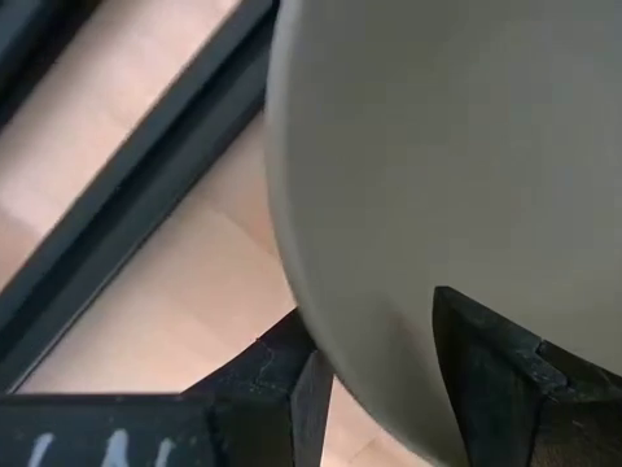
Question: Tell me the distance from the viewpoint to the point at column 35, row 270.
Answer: Depth: 5 in.

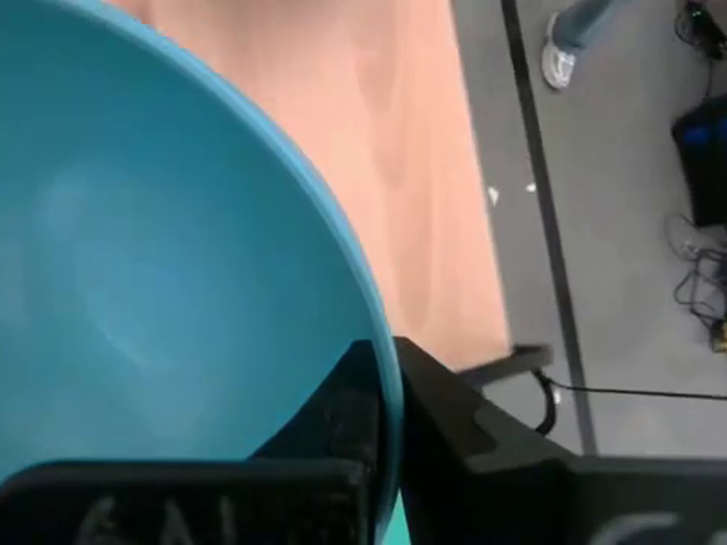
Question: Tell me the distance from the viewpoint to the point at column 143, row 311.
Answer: Depth: 5 in.

